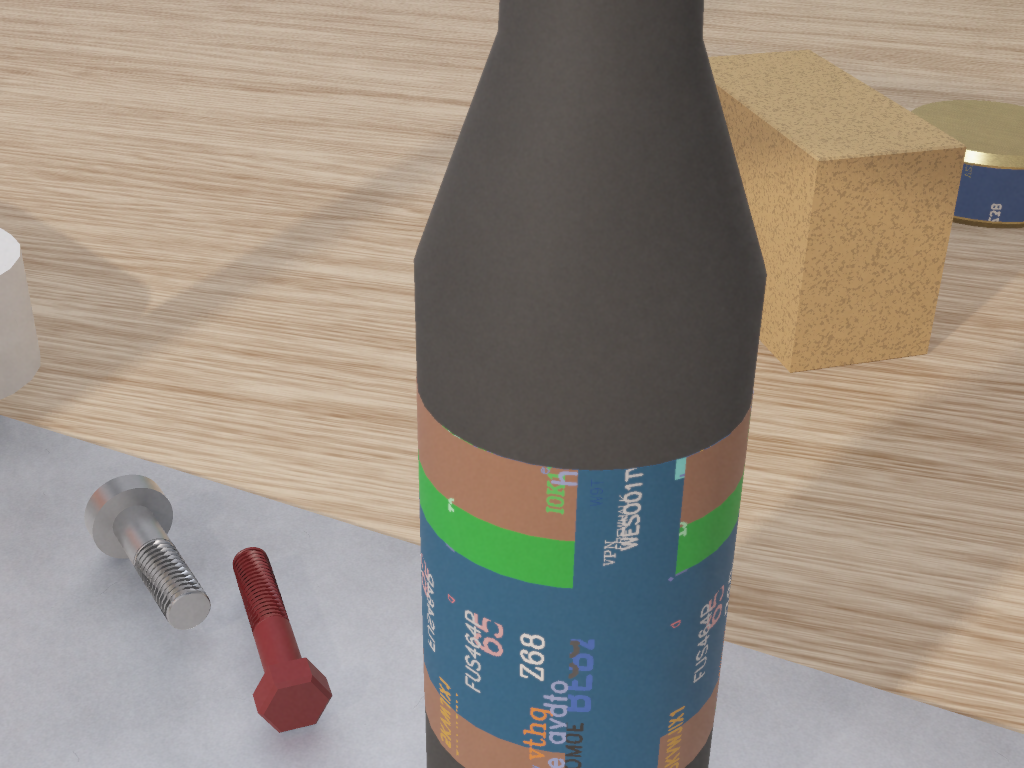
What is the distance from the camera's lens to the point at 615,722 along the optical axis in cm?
24.5

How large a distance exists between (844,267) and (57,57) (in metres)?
0.55

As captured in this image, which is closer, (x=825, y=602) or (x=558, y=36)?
(x=558, y=36)

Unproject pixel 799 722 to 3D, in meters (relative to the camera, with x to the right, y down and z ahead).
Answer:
(0.070, 0.082, 0.330)

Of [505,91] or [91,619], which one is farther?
[91,619]

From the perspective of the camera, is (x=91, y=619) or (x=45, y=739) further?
(x=91, y=619)

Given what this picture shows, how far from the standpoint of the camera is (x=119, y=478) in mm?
376

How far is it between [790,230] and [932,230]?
51 mm

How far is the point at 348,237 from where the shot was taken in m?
0.60

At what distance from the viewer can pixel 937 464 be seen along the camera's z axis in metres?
0.45

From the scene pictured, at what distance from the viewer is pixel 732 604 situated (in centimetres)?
38.3

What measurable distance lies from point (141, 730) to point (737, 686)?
0.481 feet

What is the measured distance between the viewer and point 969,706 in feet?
1.14

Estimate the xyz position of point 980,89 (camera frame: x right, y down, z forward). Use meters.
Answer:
(0.275, -0.173, 0.793)

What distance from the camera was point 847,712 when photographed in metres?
0.33

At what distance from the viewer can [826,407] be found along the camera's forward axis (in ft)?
1.57

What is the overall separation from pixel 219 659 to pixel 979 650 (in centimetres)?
20.3
